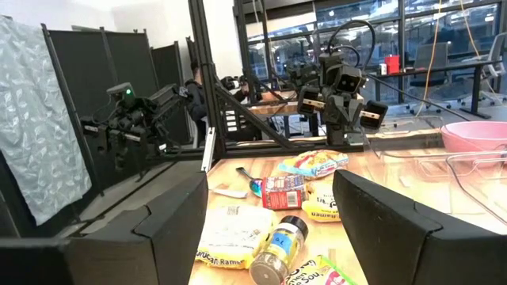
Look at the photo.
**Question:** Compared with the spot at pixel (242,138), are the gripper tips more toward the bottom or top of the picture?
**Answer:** bottom

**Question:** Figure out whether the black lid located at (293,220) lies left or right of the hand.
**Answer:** right

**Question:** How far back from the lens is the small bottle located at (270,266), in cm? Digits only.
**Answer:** 30

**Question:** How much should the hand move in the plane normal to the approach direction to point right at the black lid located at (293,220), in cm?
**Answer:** right 5, down 18

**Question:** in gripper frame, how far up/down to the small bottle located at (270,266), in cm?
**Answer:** down 18

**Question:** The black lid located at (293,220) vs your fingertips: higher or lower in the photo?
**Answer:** lower

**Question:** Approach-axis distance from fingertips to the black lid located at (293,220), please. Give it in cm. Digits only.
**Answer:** 21

